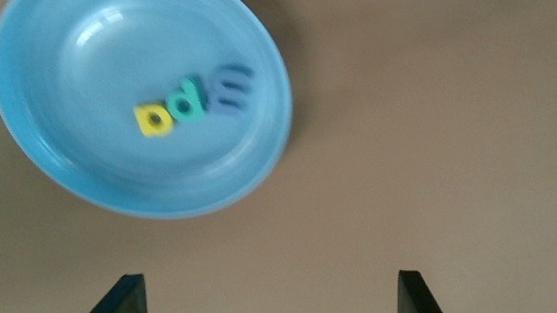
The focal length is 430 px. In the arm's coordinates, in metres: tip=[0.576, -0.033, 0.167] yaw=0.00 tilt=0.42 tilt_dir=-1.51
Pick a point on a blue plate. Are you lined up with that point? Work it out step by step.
Blue plate: pixel (56, 37)
Going straight down, the gripper lands at: (278, 100)
Gap right in the image ≈ -0.147 m
Gap up in the image ≈ 0.046 m
Image right, in the arm's axes = (cos(yaw), sin(yaw)) = (cos(0.00), sin(0.00)) = (1.000, 0.000)
Image up, in the arm's axes = (-sin(yaw), cos(yaw)) = (0.000, 1.000)
Move = gap right * image right + gap up * image up = -0.147 * (1.000, 0.000) + 0.046 * (0.000, 1.000) = (-0.147, 0.046) m
Goal = tip + move = (0.576, -0.033) + (-0.147, 0.046) = (0.429, 0.013) m
Distance to move = sqrt((-0.147)^2 + 0.046^2) = 0.154 m
Lined up (within 0.02 m)? 0.154 >= 0.02, so no
